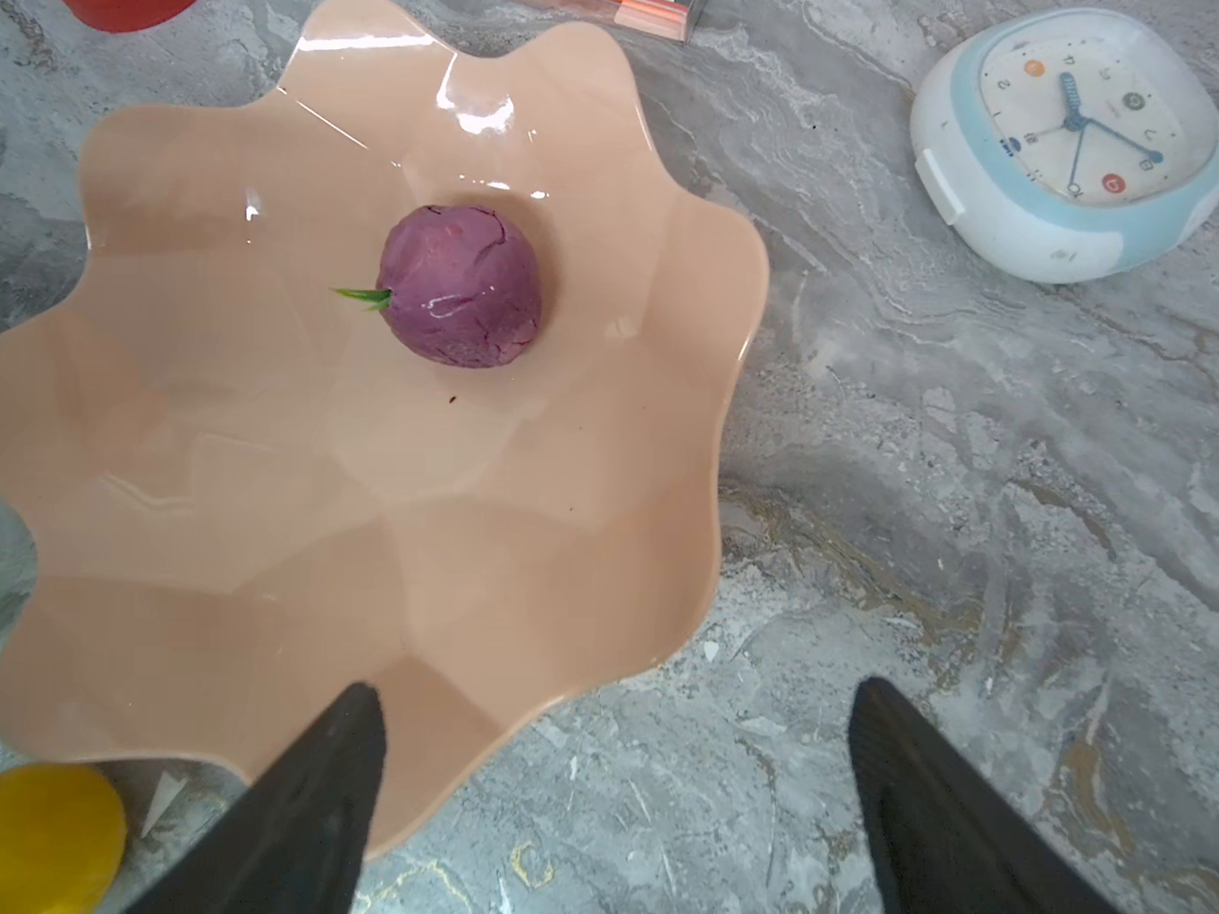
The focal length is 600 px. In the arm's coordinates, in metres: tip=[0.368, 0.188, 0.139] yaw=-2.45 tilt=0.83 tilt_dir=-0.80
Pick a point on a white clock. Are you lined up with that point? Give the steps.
White clock: pixel (1068, 138)
Spot straight below the gripper: (629, 675)
Offset right in the picture ≈ 0.161 m
Offset up in the picture ≈ 0.163 m
Picture right, in the arm's axes = (cos(yaw), sin(yaw)) = (cos(-2.45), sin(-2.45)) = (-0.770, -0.638)
Picture up, in the arm's axes = (-sin(yaw), cos(yaw)) = (0.638, -0.770)
Move = offset right × picture right + offset up × picture up = 0.161 × (-0.770, -0.638) + 0.163 × (0.638, -0.770) = (-0.020, -0.228) m
Goal = tip + move = (0.368, 0.188) + (-0.020, -0.228) = (0.348, -0.040) m
Distance to move = √((-0.020)² + (-0.228)²) = 0.229 m
Lined up (within 0.02 m)? 0.229 ≥ 0.02, so no
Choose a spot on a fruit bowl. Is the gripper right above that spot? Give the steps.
Fruit bowl: pixel (310, 510)
Spot straight below the gripper: (629, 675)
Offset right in the picture ≈ -0.120 m
Offset up in the picture ≈ 0.048 m
Picture right, in the arm's axes = (cos(yaw), sin(yaw)) = (cos(-2.45), sin(-2.45)) = (-0.770, -0.638)
Picture up, in the arm's axes = (-sin(yaw), cos(yaw)) = (0.638, -0.770)
Move = offset right × picture right + offset up × picture up = -0.120 × (-0.770, -0.638) + 0.048 × (0.638, -0.770) = (0.123, 0.040) m
Goal = tip + move = (0.368, 0.188) + (0.123, 0.040) = (0.491, 0.228) m
Distance to move = √(0.123² + 0.040²) = 0.129 m
Lined up (within 0.02 m)? 0.129 ≥ 0.02, so no
